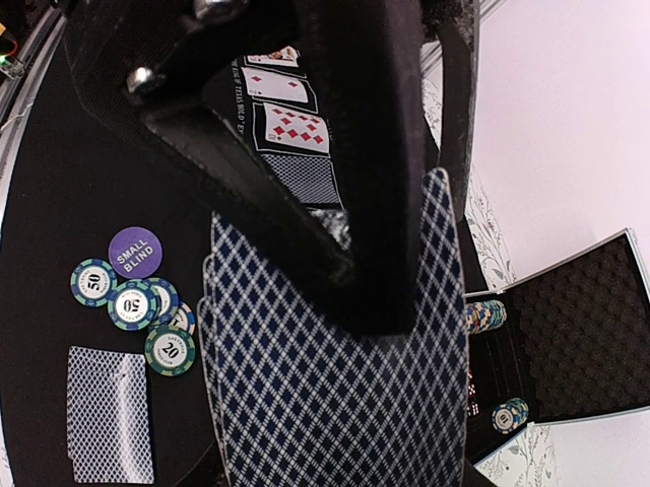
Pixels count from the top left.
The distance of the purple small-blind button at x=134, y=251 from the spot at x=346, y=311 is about 10 in.
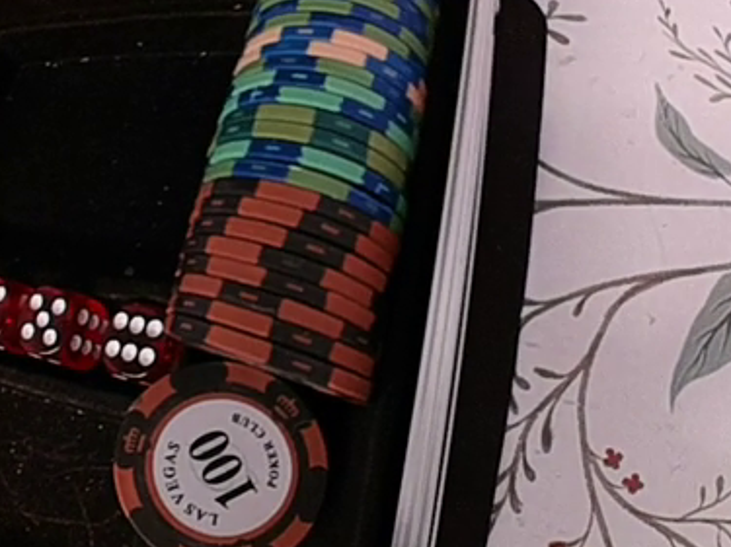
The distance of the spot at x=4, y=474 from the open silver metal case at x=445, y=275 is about 5 in.
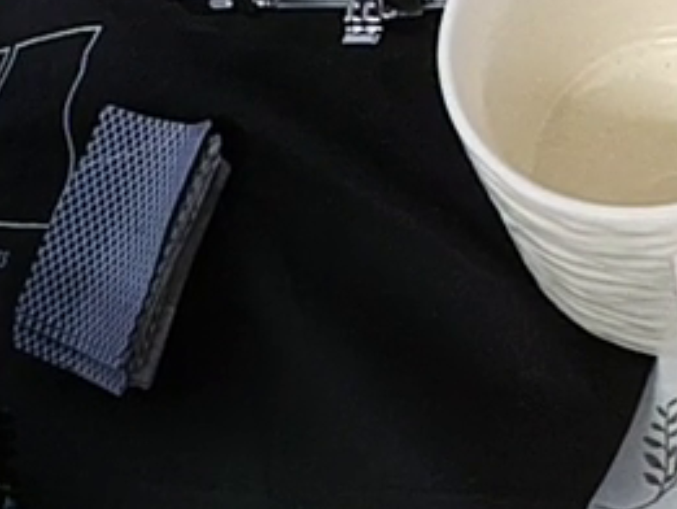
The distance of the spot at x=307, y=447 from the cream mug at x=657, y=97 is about 6 in.
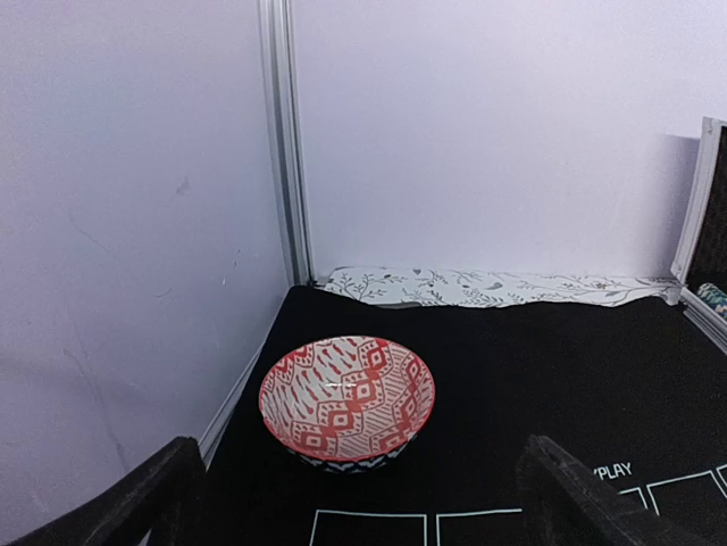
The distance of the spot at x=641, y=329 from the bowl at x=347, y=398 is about 13 in.
